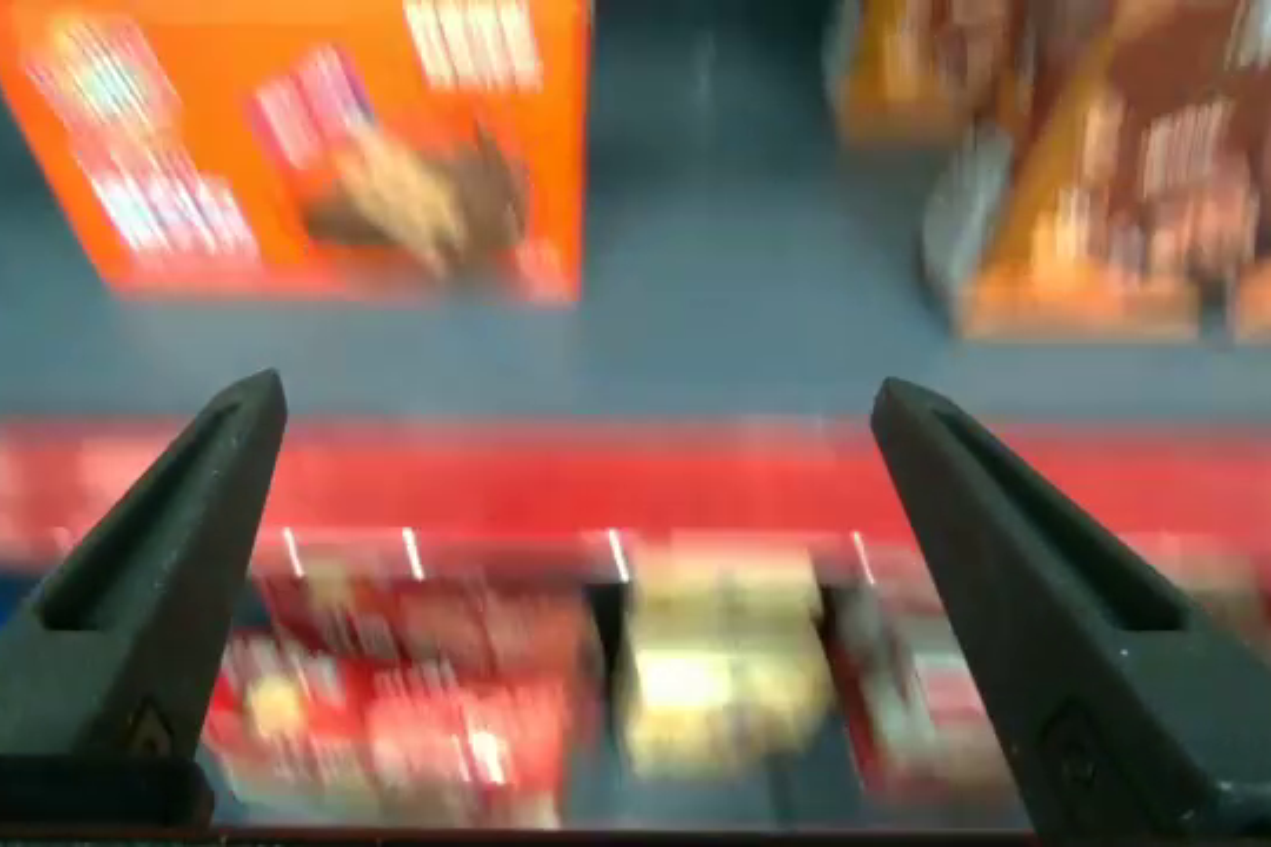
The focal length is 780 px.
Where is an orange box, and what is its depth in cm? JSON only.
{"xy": [295, 149], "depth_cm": 27.1}
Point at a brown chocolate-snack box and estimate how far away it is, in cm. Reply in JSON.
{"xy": [1095, 227], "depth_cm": 23.8}
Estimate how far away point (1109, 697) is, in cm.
7.3
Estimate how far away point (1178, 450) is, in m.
0.23
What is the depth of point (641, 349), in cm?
26.9
